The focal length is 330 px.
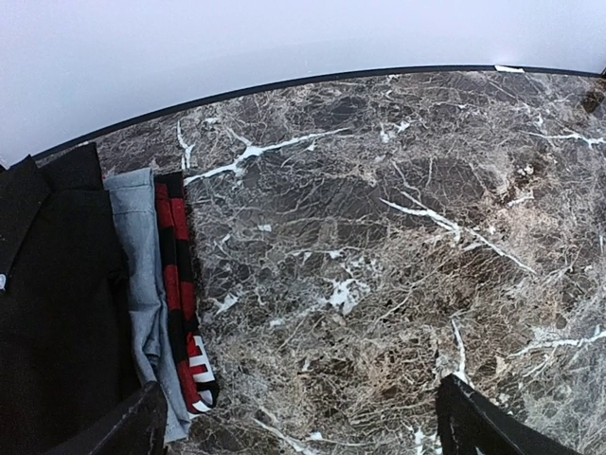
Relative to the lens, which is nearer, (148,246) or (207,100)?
(148,246)

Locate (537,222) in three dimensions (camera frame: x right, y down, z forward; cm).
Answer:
(25.2, -0.7, 27.3)

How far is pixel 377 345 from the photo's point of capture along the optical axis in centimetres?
23.3

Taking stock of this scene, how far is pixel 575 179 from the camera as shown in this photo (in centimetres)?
29.6

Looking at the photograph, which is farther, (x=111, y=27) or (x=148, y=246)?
(x=111, y=27)

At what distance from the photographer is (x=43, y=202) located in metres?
0.197

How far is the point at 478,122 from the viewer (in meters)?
0.330

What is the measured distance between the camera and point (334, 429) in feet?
0.678

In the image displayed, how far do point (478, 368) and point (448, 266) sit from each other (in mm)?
91

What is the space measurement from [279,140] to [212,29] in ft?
0.476

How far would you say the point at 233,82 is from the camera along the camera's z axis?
0.366 meters

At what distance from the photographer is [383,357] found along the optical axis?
0.228 m

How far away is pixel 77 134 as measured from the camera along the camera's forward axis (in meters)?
0.355

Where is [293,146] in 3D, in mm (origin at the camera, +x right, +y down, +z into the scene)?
(-2, -81, 314)

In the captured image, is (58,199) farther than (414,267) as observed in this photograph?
No

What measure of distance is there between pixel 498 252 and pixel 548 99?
306 mm

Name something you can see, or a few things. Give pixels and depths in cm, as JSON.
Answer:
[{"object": "grey-blue folded cloth", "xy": [137, 257], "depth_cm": 22.6}, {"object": "black shirt", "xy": [52, 303], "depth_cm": 17.7}]

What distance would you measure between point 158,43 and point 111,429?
352 millimetres
